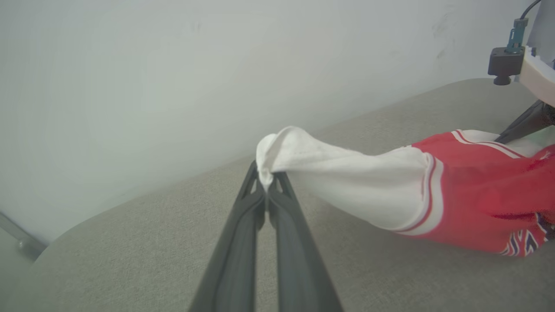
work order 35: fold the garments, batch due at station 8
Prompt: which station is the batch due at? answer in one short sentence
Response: the batch is due at station 8.

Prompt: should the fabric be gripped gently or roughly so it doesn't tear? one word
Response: gently

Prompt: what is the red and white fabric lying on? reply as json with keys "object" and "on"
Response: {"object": "red and white fabric", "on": "grey surface"}

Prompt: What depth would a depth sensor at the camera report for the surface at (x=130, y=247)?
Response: 29.6 cm

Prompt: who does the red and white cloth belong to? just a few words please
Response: can't tell from the photo

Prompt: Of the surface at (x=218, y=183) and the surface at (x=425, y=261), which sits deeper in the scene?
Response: the surface at (x=218, y=183)

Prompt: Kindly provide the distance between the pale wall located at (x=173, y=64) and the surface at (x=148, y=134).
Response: 18.7 cm

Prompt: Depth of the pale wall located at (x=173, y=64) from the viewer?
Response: 47.7 cm

